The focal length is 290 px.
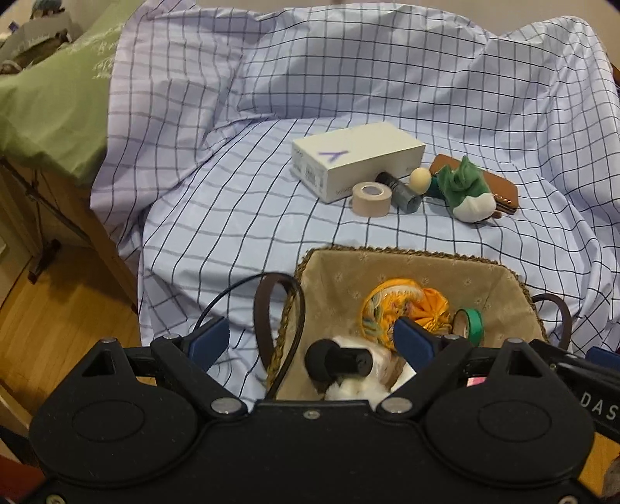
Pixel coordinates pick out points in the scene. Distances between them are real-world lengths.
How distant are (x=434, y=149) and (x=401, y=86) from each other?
161 mm

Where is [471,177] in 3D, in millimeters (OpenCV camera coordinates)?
(186, -86, 293)

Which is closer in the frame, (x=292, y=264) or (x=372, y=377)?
(x=372, y=377)

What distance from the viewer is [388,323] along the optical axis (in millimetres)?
262

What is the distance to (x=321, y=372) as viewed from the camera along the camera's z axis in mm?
226

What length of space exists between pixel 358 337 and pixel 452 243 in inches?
6.03

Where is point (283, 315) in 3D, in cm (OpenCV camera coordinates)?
(-2.4, 5.2, 22.9)

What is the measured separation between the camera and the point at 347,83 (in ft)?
1.723

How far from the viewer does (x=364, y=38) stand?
1.491ft

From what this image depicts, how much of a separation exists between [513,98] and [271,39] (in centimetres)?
53.0

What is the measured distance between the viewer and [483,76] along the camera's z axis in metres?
0.425

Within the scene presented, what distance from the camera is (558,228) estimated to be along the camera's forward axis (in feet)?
1.057

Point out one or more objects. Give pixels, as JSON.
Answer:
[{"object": "green cloth", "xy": [50, 108]}]

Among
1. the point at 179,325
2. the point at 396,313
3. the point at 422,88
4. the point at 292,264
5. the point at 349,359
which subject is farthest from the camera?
the point at 422,88

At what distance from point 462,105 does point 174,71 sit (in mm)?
561

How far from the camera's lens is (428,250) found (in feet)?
1.013

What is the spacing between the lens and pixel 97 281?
1007mm

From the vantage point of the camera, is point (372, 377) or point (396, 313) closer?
point (372, 377)
